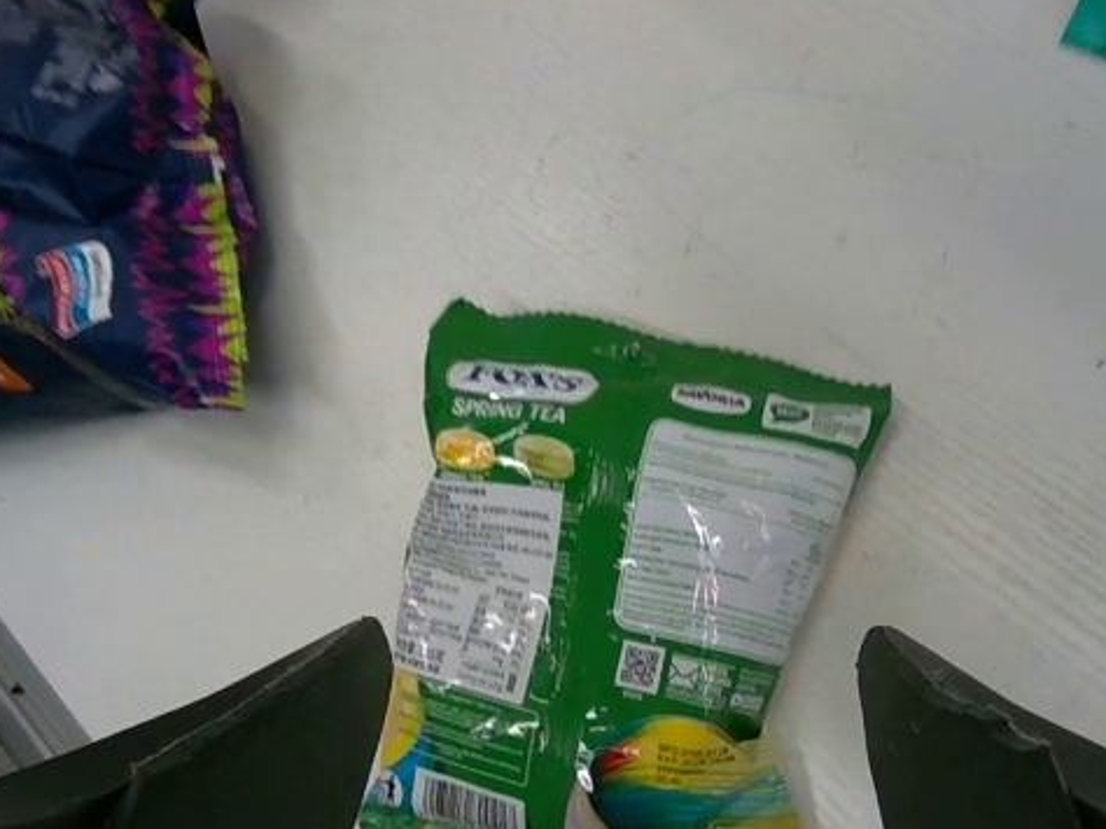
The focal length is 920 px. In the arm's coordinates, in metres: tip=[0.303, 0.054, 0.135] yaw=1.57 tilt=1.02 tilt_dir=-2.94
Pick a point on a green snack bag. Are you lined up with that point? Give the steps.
Green snack bag: pixel (638, 496)
Going straight down, the gripper lands at: (741, 644)
Gap right in the picture ≈ -0.027 m
Gap up in the picture ≈ 0.039 m
Picture right, in the arm's axes = (cos(yaw), sin(yaw)) = (cos(1.57), sin(1.57)) = (0.001, 1.000)
Picture up, in the arm's axes = (-sin(yaw), cos(yaw)) = (-1.000, 0.001)
Move = gap right · picture right + gap up · picture up = -0.027 · (0.001, 1.000) + 0.039 · (-1.000, 0.001) = (-0.039, -0.027) m
Goal = tip + move = (0.303, 0.054) + (-0.039, -0.027) = (0.264, 0.027) m
Distance to move = √((-0.039)² + (-0.027)²) = 0.047 m
Lined up (within 0.02 m)? 0.047 ≥ 0.02, so no
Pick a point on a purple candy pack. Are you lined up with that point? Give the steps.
Purple candy pack: pixel (82, 194)
Going straight down, the gripper lands at: (741, 644)
Gap right in the picture ≈ -0.218 m
Gap up in the picture ≈ 0.145 m
Picture right, in the arm's axes = (cos(yaw), sin(yaw)) = (cos(1.57), sin(1.57)) = (0.001, 1.000)
Picture up, in the arm's axes = (-sin(yaw), cos(yaw)) = (-1.000, 0.001)
Move = gap right · picture right + gap up · picture up = -0.218 · (0.001, 1.000) + 0.145 · (-1.000, 0.001) = (-0.145, -0.218) m
Goal = tip + move = (0.303, 0.054) + (-0.145, -0.218) = (0.158, -0.164) m
Distance to move = √((-0.145)² + (-0.218)²) = 0.262 m
Lined up (within 0.02 m)? 0.262 ≥ 0.02, so no
